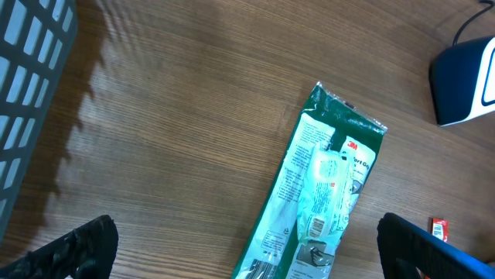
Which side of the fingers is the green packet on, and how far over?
11.5 cm right.
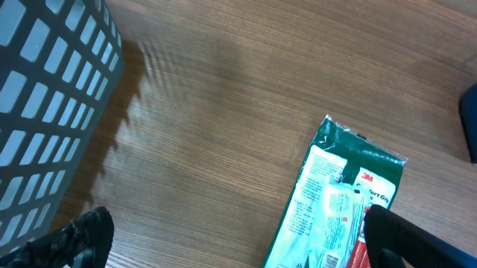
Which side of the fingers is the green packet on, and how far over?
14.3 cm right.
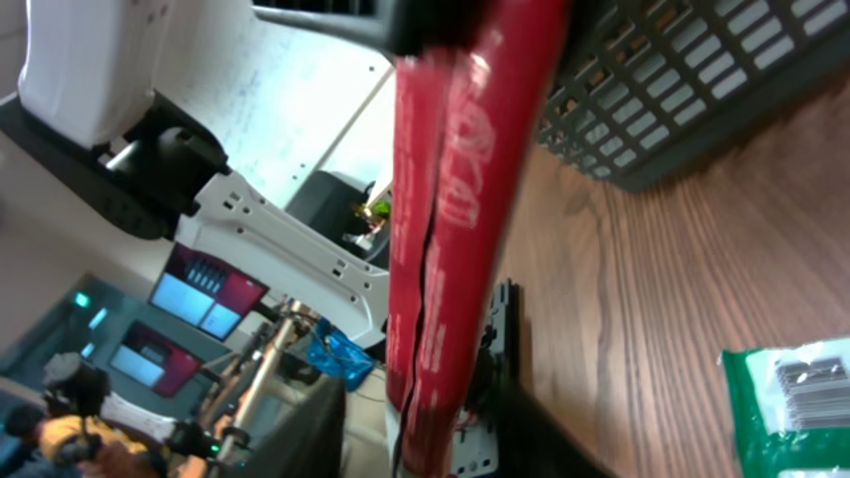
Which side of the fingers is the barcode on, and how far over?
21.9 cm right.
